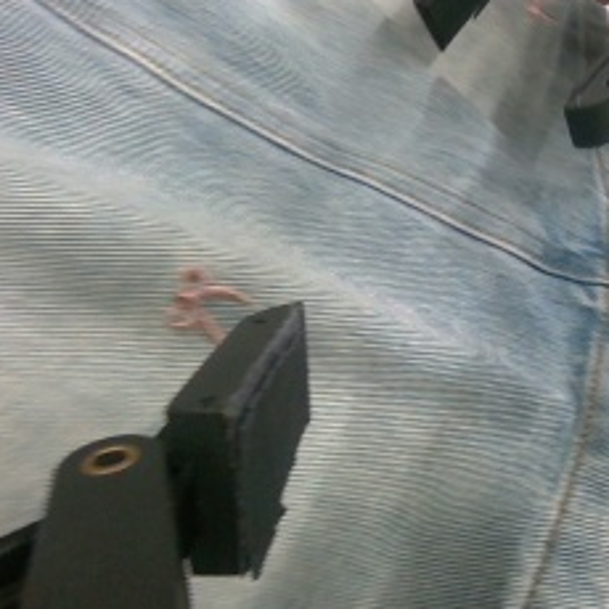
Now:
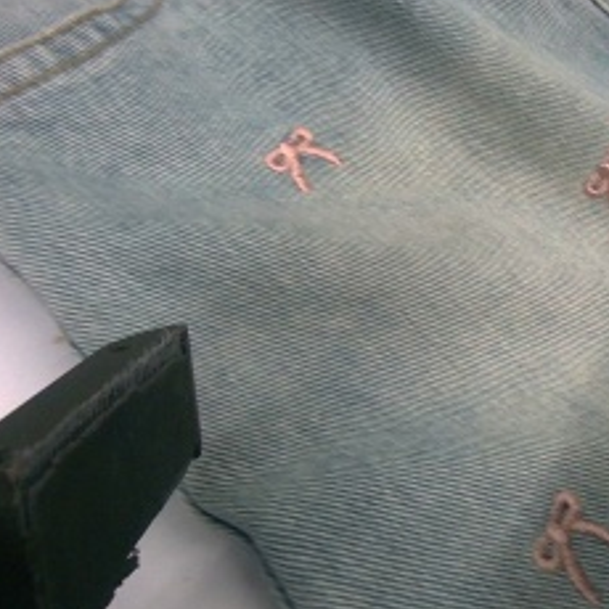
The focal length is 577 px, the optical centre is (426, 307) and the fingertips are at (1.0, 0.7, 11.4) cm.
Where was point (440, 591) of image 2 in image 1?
out of view
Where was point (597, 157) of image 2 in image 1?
[168, 285]
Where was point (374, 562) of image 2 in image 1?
out of view
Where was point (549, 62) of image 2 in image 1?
[105, 171]
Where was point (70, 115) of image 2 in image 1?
out of view
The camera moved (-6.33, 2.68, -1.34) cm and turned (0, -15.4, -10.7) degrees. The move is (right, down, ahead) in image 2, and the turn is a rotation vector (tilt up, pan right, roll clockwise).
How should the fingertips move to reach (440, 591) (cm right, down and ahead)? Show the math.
Same point in image 1: out of view, so can't triangulate
Depth: about 9.9 cm
Right of the camera = (x - centre x) * depth / focal length = (440 - 426) * 9.9 / 577 = 0.2 cm
Down from the camera = (y - centre y) * depth / focal length = (591 - 307) * 9.9 / 577 = 4.9 cm
Offset = (right, down, depth) - fingertips = (0.2, 4.9, 9.9) - (1.0, 0.7, 11.4) = (-0.8, 4.2, -1.5) cm
Would closing now pinch that exact spot? no
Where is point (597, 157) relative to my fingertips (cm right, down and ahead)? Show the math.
Same point in image 1: (168, 285)
Lens distortion: small
With the camera's turn undone = (168, 285) rotated by (0, 15.4, 10.7) degrees = (345, 257)
Parallax in x = 345 - 597 = -252 px
Pixels from centre = 345 - 426 = -81 px
Depth = (focal length * move right - pixels from centre * move ahead) / parallax = (577 * (-6.33) - (-81) * (-1.34)) / (-252) = (-3652.41 - 108.54) / (-252) = -3760.95 / (-252) = 14.9 cm
Right of the camera = (x - centre x) * depth / focal length = (597 - 426) * 14.9 / 577 = 4.4 cm
Down from the camera = (y - centre y) * depth / focal length = (157 - 307) * 14.9 / 577 = -3.9 cm
Offset = (right, down, depth) - fingertips = (4.4, -3.9, 14.9) - (1.0, 0.7, 11.4) = (3.4, -4.6, 3.5) cm
Would closing now pinch that exact spot? no
